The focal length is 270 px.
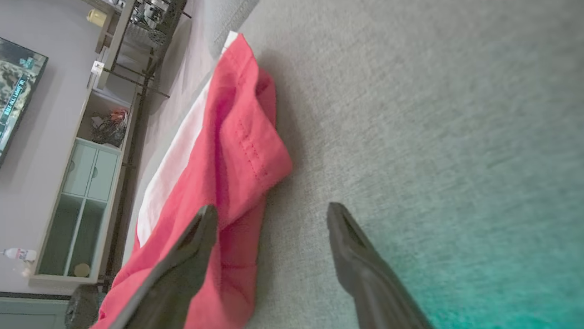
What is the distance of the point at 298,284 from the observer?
4.80 inches

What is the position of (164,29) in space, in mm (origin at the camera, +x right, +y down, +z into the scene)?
(-1190, -1265, 2563)

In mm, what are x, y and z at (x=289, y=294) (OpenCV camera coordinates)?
(-1, 61, 124)

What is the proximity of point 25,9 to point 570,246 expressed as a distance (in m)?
3.670

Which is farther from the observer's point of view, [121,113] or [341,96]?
[121,113]

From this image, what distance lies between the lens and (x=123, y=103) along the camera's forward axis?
2.299 meters

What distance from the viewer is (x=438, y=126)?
3.85 inches

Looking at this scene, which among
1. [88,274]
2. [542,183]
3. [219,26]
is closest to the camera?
[542,183]

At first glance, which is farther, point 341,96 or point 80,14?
point 80,14

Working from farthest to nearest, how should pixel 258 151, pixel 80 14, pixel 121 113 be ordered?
pixel 80 14, pixel 121 113, pixel 258 151

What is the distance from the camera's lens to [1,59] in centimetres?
198.7

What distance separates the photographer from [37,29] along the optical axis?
7.640ft

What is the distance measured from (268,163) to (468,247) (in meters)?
0.082

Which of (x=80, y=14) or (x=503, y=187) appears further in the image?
(x=80, y=14)

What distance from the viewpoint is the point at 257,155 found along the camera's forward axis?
131 mm

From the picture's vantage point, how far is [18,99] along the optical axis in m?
1.962

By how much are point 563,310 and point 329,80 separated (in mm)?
120

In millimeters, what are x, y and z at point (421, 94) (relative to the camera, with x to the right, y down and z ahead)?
(46, -25, 106)

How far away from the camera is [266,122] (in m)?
0.134

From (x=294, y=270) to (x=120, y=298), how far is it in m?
0.156

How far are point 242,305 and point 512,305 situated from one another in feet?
0.350

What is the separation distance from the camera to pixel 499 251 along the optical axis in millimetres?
76

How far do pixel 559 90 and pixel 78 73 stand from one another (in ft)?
10.644
